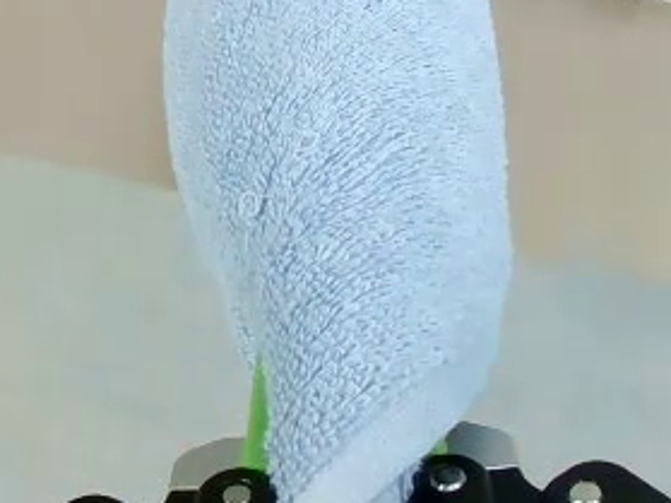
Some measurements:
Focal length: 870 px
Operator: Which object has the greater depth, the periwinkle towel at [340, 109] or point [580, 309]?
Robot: Point [580, 309].
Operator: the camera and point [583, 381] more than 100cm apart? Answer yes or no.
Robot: Yes.
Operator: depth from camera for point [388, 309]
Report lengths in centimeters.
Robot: About 11.8cm.
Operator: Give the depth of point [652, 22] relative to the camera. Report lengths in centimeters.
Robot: About 47.8cm.
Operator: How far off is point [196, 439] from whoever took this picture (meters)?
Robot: About 1.655m.
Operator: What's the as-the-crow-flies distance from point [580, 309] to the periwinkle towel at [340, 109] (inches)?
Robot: About 59.3in.
